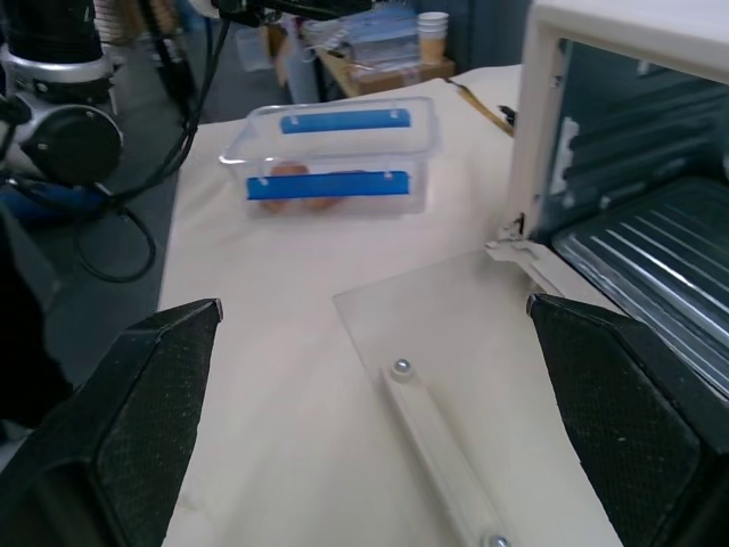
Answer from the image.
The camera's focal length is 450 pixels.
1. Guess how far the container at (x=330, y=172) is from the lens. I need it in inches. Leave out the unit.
15.6
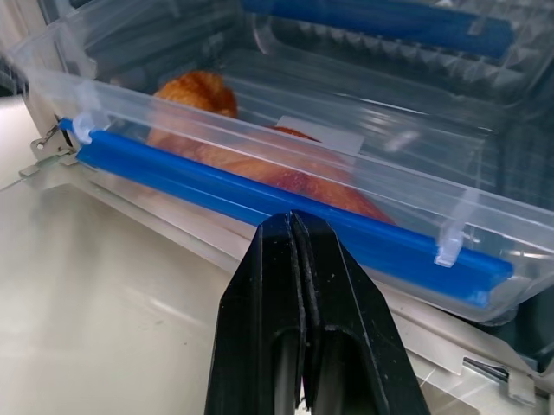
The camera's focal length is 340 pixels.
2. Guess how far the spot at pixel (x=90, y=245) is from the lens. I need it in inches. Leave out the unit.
8.2
